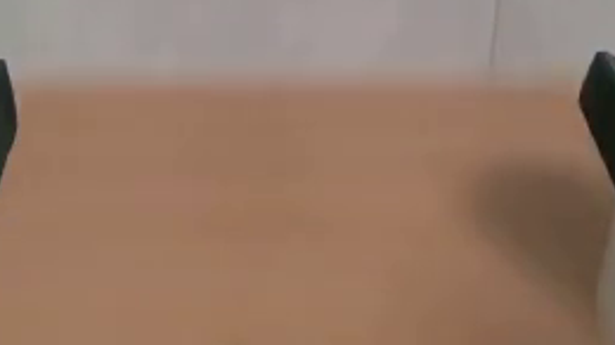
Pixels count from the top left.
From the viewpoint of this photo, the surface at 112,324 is five hundred forty-two millimetres away.
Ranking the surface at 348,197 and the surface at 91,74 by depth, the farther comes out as the surface at 91,74.
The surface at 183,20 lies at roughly nine hundred fifty-six millimetres from the camera.
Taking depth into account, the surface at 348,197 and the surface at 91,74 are four hundred three millimetres apart.
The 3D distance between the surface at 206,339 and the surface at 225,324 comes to eighteen millimetres.
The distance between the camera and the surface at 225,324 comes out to five hundred forty-six millimetres.
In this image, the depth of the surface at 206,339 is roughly five hundred thirty-four millimetres.
